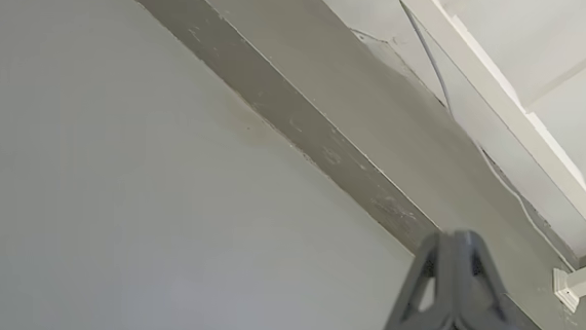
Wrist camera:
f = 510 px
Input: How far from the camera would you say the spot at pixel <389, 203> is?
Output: 76.1 centimetres
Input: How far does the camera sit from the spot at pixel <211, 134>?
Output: 69.1 centimetres
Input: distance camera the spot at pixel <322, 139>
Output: 74.5 centimetres
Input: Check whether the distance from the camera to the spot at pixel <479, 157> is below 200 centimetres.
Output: Yes
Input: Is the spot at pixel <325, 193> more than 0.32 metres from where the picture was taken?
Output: Yes
